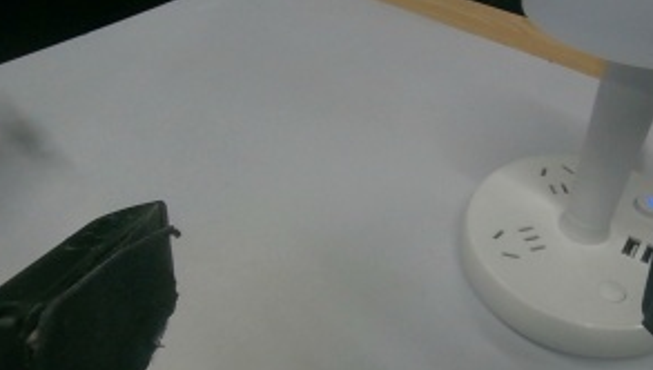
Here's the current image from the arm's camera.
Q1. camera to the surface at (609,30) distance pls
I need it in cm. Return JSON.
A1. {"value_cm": 14.8}

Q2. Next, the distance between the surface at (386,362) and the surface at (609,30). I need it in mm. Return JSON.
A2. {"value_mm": 167}

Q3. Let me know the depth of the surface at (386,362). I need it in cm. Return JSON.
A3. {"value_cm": 22.8}

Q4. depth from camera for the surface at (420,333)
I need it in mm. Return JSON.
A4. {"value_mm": 237}

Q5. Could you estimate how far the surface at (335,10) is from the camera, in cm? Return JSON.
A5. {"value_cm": 51.8}

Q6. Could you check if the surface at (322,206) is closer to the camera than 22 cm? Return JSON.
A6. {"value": false}

